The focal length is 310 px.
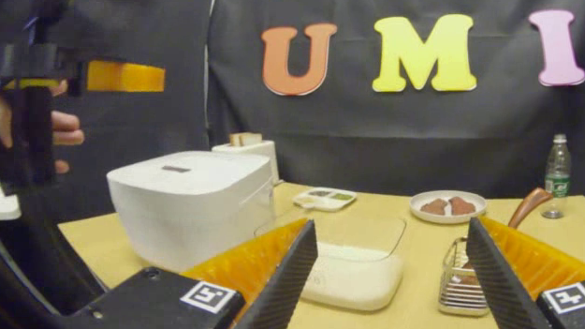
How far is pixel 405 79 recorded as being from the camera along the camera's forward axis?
36.08 inches

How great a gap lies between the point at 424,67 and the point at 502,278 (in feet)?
3.18

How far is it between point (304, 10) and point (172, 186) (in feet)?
3.27

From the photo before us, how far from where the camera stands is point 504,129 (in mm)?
756

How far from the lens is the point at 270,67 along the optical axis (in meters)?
1.17

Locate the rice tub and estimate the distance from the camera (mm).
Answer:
(356, 273), 352 mm

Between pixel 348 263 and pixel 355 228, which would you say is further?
pixel 355 228

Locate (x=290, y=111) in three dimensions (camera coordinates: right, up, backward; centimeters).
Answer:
(-1.0, 23.0, -114.3)

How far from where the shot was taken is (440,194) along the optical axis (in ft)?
2.58

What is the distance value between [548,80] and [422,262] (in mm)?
761

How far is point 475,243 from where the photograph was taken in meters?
0.12

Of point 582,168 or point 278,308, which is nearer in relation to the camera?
point 278,308

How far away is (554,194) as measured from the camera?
496 millimetres

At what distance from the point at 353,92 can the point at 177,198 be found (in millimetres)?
804

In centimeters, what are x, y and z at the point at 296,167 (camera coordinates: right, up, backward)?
(1.4, -1.3, -115.8)

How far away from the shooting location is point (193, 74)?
1.22m

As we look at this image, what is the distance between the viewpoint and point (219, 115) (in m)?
1.32

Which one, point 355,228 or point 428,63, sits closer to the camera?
point 355,228
